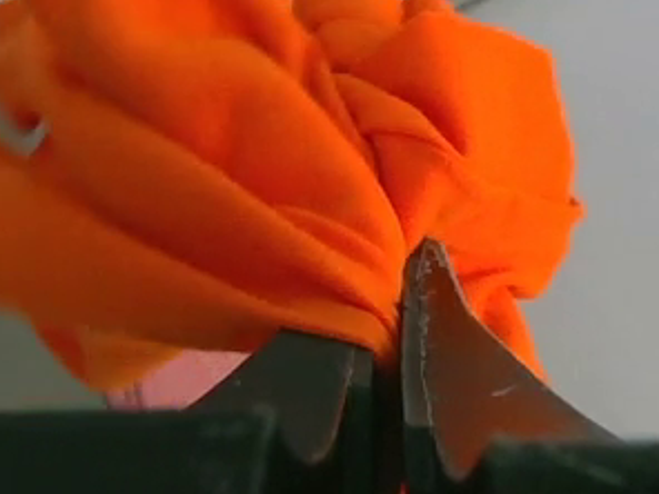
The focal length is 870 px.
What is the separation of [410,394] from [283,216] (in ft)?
0.15

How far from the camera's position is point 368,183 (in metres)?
0.13

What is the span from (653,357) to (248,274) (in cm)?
70.4

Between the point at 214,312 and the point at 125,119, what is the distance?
1.32 inches

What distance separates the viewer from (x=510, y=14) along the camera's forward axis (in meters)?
0.85

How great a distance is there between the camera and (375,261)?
12.8 cm

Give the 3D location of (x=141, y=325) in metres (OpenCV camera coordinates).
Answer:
(-0.026, 0.011, 0.123)

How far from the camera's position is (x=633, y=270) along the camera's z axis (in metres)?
0.77

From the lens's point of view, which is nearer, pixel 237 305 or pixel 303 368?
pixel 303 368

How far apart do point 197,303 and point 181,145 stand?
25 mm

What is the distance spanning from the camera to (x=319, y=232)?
12.5 cm

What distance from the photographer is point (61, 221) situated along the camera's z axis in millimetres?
132

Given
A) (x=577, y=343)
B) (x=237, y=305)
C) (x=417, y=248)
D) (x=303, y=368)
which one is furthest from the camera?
(x=577, y=343)

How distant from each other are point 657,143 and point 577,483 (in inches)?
30.82

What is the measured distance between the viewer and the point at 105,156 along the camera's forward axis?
0.13 metres

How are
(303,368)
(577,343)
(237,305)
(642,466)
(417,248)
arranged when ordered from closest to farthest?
(642,466) → (303,368) → (237,305) → (417,248) → (577,343)

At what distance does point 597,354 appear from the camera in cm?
78.5

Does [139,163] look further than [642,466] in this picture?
Yes

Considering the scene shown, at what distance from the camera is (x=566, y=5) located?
81.3 cm

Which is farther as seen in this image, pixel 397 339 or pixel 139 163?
pixel 139 163

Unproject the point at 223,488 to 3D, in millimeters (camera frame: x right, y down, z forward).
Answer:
(-4, 10, 38)

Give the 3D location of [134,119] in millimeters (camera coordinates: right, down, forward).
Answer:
(-29, -19, 130)

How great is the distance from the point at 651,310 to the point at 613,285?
0.130ft
